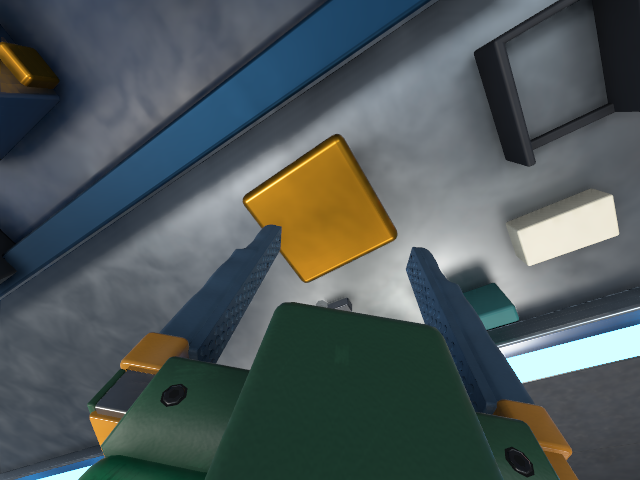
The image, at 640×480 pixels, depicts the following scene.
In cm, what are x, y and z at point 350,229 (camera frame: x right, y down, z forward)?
(2.3, -0.8, 20.0)

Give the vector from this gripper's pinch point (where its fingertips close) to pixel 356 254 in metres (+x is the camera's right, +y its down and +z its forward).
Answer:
(0.013, 0.006, 0.040)

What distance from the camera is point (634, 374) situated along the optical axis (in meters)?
1.379

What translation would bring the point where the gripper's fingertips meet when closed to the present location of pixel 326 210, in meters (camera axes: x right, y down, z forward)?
(-0.010, -0.027, 0.027)

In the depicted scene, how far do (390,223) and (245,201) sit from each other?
110 mm

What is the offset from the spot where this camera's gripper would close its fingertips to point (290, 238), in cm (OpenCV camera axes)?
(-3.8, -0.6, 4.1)

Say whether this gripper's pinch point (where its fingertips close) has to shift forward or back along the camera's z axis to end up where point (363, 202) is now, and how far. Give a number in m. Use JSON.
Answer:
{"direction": "forward", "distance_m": 0.022}

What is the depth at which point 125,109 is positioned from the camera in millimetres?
201

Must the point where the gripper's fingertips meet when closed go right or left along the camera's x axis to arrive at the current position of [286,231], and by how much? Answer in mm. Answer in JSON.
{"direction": "left", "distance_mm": 41}

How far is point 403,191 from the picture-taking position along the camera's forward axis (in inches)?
9.74

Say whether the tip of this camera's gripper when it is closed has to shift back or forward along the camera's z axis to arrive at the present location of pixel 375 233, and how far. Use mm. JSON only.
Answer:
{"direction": "forward", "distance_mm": 31}

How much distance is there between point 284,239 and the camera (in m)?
0.209

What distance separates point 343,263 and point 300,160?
86mm

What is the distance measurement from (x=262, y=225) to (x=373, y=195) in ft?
0.286

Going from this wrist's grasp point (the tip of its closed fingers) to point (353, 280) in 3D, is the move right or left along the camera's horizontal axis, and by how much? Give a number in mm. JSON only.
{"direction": "right", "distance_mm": 22}

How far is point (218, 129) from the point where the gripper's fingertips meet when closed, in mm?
118

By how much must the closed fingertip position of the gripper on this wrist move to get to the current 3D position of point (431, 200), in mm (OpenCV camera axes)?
(89, -42, 80)

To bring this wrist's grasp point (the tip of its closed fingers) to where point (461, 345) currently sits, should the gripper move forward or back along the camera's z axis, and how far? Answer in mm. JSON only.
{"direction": "back", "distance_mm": 78}

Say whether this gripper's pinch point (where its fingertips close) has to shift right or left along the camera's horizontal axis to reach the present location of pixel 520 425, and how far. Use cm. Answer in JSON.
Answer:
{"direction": "right", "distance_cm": 2.7}

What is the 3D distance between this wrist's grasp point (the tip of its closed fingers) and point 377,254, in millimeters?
119
